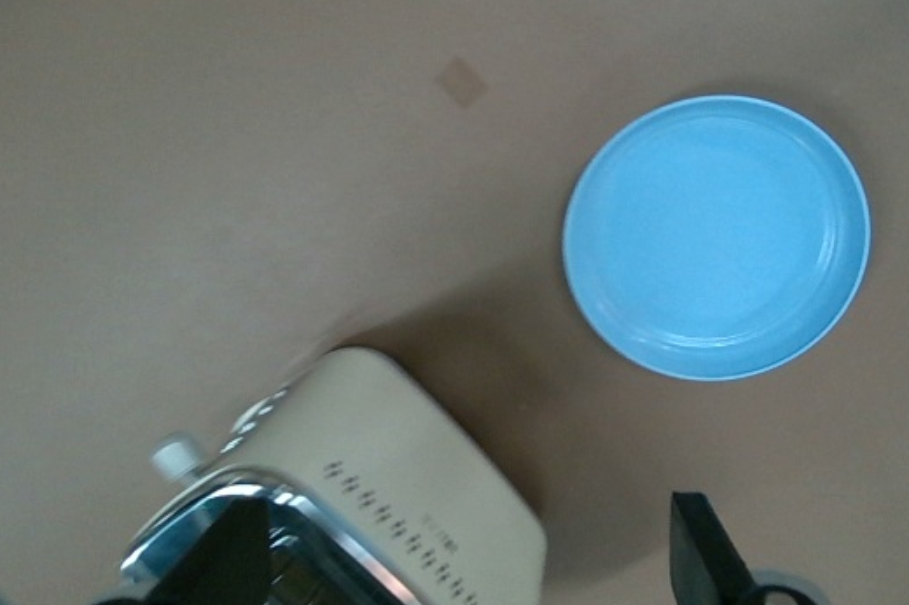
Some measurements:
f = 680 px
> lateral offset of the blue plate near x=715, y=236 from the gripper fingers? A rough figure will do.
About 15 cm to the right.
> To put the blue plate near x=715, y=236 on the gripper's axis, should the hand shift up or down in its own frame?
Move the gripper up.
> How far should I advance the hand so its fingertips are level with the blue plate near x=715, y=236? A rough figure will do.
Roughly 31 cm.
